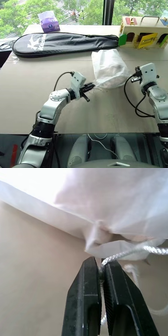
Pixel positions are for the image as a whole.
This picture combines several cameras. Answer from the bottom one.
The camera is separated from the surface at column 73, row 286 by 0.07 meters.
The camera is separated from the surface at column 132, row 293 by 0.06 meters.
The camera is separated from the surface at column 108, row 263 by 0.08 meters.
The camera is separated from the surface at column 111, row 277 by 0.07 meters.
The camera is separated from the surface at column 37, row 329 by 0.09 meters.
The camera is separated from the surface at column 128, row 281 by 0.07 meters.
